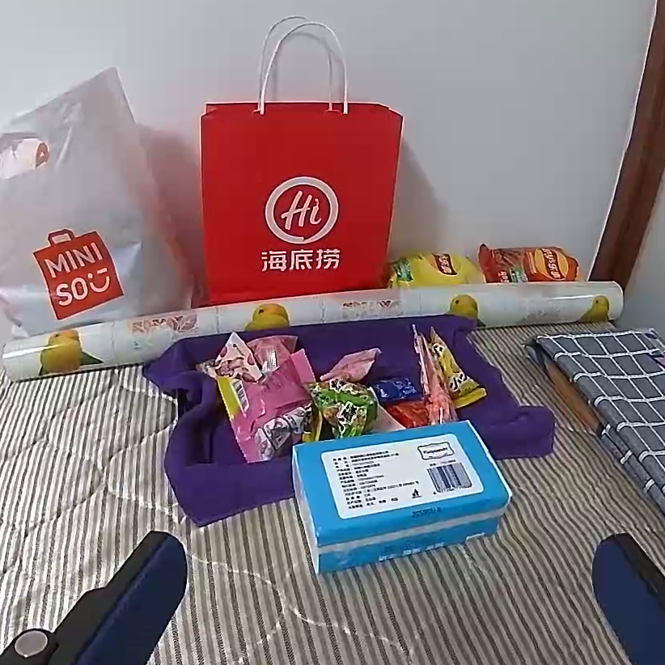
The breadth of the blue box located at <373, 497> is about 9.9 cm.
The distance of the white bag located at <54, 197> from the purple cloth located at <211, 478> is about 33.3 cm.
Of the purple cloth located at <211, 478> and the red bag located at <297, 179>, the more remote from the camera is the red bag.
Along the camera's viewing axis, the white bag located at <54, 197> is 39.2 cm out.
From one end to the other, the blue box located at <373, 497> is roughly 16.0 cm.
